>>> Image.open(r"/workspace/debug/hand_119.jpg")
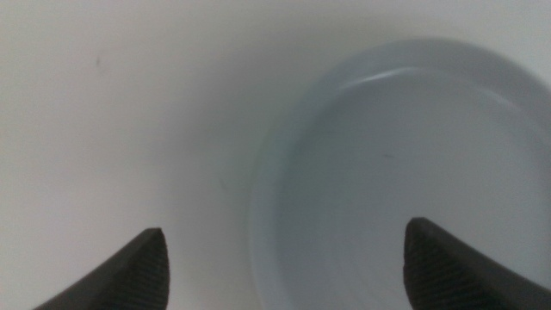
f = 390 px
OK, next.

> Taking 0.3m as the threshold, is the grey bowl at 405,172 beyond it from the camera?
No.
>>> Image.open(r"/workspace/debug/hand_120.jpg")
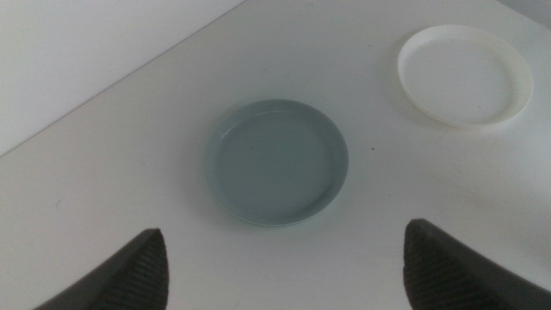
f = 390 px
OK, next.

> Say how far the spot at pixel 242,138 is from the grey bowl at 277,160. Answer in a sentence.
Measured point to point, the spot at pixel 242,138 and the grey bowl at 277,160 are 0.061m apart.
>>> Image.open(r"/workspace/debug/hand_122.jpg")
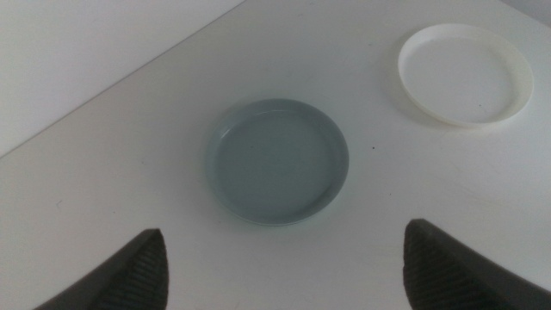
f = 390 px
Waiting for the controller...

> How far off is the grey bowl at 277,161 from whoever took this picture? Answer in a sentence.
The grey bowl at 277,161 lies at roughly 0.528m from the camera.
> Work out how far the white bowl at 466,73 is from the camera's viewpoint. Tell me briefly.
The white bowl at 466,73 is at a depth of 0.590m.
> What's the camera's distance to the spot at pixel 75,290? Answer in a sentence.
The camera sees the spot at pixel 75,290 at a depth of 0.083m.
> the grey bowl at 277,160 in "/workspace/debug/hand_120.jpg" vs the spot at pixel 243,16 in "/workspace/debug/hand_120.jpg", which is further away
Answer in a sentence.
Of the grey bowl at 277,160 in "/workspace/debug/hand_120.jpg" and the spot at pixel 243,16 in "/workspace/debug/hand_120.jpg", the one with the larger depth is the spot at pixel 243,16 in "/workspace/debug/hand_120.jpg".
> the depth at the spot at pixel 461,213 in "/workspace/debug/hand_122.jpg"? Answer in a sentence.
The spot at pixel 461,213 in "/workspace/debug/hand_122.jpg" is at a depth of 0.473m.
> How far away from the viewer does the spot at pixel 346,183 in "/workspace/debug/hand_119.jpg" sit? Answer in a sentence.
Along the camera's viewing axis, the spot at pixel 346,183 in "/workspace/debug/hand_119.jpg" is 0.200m out.
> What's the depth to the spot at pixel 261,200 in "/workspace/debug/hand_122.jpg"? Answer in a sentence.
The spot at pixel 261,200 in "/workspace/debug/hand_122.jpg" is at a depth of 0.498m.
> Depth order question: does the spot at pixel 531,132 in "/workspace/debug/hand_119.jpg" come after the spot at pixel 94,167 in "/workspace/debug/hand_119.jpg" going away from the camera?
Yes.
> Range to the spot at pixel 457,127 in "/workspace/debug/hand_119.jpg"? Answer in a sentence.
Judging by eye, the spot at pixel 457,127 in "/workspace/debug/hand_119.jpg" is 0.219m from the camera.
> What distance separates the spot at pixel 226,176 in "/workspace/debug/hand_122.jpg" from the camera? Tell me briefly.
The spot at pixel 226,176 in "/workspace/debug/hand_122.jpg" sits 0.519m from the camera.
